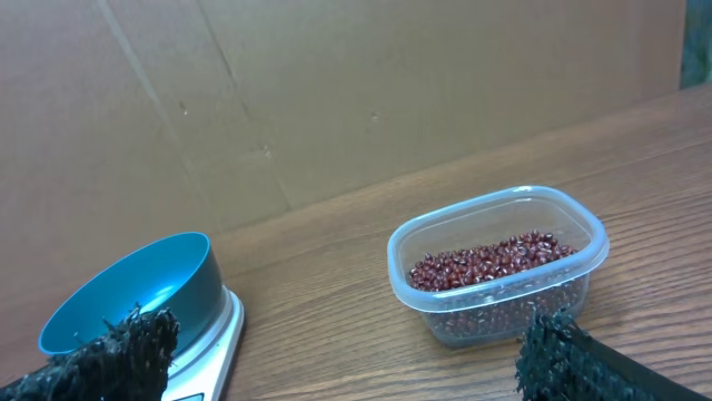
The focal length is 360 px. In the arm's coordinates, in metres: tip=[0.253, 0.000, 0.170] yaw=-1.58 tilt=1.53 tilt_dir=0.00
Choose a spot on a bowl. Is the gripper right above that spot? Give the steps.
Bowl: pixel (478, 313)
Where the gripper would land: below the picture
Gap right in the picture: about 0.048 m
Gap up in the picture: about 0.126 m
Picture right, in the arm's axes = (cos(yaw), sin(yaw)) = (cos(-1.58), sin(-1.58)) = (-0.009, -1.000)
Picture up, in the arm's axes = (-sin(yaw), cos(yaw)) = (1.000, -0.009)
Move = gap right * picture right + gap up * picture up = 0.048 * (-0.009, -1.000) + 0.126 * (1.000, -0.009) = (0.126, -0.049) m
Target = tip + move = (0.253, 0.000) + (0.126, -0.049) = (0.379, -0.049) m
Distance to move = sqrt(0.126^2 + (-0.049)^2) = 0.135 m
Lined up (within 0.02 m)? 0.135 >= 0.02, so no
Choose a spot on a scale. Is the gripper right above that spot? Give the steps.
Scale: pixel (198, 369)
Where the gripper would land: below the picture
Gap right in the picture: about -0.211 m
Gap up in the picture: about 0.161 m
Picture right, in the arm's axes = (cos(yaw), sin(yaw)) = (cos(-1.58), sin(-1.58)) = (-0.009, -1.000)
Picture up, in the arm's axes = (-sin(yaw), cos(yaw)) = (1.000, -0.009)
Move = gap right * picture right + gap up * picture up = -0.211 * (-0.009, -1.000) + 0.161 * (1.000, -0.009) = (0.163, 0.210) m
Target = tip + move = (0.253, 0.000) + (0.163, 0.210) = (0.416, 0.210) m
Distance to move = sqrt(0.163^2 + 0.210^2) = 0.266 m
Lined up (within 0.02 m)? 0.266 >= 0.02, so no
